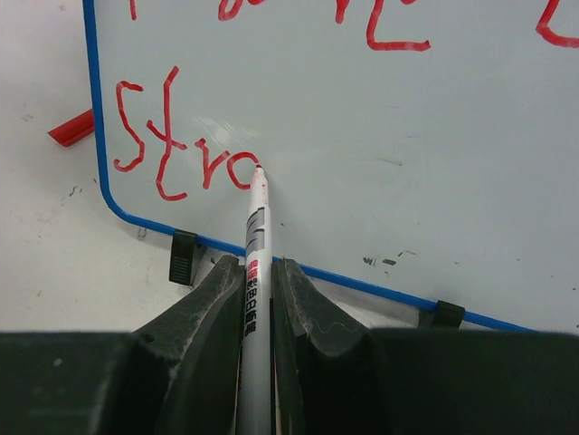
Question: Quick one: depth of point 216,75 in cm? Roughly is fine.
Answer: Point 216,75 sits about 18 cm away.

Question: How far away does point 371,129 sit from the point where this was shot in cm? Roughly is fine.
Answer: About 17 cm.

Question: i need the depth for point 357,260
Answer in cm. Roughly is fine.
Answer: Point 357,260 sits about 20 cm away.

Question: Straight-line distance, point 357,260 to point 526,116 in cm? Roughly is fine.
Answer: approx 10 cm

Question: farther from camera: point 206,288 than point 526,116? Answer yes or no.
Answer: No.

